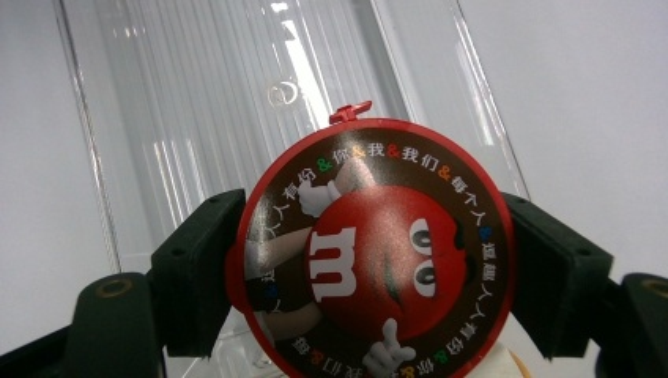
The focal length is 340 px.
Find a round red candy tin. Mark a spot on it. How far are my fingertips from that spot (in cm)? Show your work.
Where the fingertips would meet: at (360, 208), depth ≈ 11.2 cm
Round red candy tin: at (372, 260), depth ≈ 6.6 cm
Ahead = object depth - fingertip depth = 6.6 - 11.2 = -4.6 cm
Right of the fingertips ≈ -0.1 cm
Down from the fingertips ≈ 0.7 cm
Distance = √(ahead² + right² + down²) = √((-4.6)² + (-0.1)² + 0.7²) = 4.7 cm
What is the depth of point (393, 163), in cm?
6.7
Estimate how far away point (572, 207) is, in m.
0.217
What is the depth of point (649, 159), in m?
0.227
